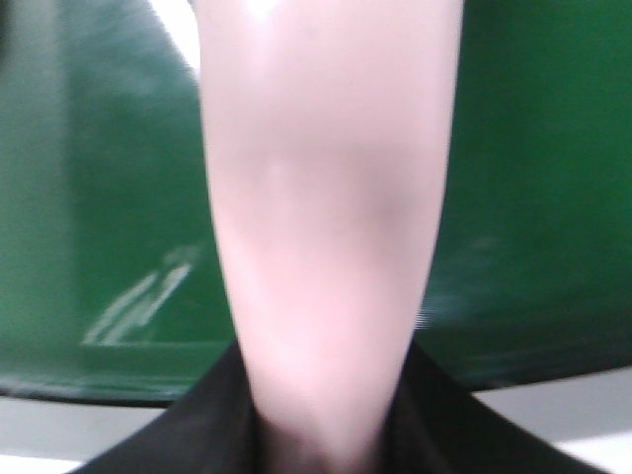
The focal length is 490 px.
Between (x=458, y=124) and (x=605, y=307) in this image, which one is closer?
(x=458, y=124)

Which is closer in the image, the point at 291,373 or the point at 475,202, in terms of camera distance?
the point at 291,373

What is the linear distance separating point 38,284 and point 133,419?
73 mm

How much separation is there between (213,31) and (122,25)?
0.133 metres

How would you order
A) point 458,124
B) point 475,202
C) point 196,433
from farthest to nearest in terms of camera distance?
1. point 475,202
2. point 458,124
3. point 196,433

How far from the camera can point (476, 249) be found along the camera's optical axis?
20.2cm

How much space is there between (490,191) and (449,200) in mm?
26

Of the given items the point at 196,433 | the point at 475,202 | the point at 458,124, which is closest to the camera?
the point at 196,433

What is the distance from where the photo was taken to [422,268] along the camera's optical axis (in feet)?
0.276

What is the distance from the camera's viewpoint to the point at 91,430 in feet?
0.617

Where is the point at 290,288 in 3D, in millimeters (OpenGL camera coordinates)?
(-4, -11, -77)

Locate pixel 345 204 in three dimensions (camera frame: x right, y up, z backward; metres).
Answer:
(0.004, 0.003, -0.074)

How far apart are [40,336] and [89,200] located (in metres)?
0.070

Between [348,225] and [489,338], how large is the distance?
0.532ft

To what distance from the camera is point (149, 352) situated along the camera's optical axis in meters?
0.223

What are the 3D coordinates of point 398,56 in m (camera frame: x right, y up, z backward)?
(0.012, 0.024, -0.070)

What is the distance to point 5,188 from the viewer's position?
20.6 centimetres

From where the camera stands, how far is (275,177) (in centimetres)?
7.3

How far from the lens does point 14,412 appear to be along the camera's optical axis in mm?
198

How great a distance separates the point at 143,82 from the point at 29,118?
50mm

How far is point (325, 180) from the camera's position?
0.073 m

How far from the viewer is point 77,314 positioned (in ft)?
0.721

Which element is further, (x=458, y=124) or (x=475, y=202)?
(x=475, y=202)
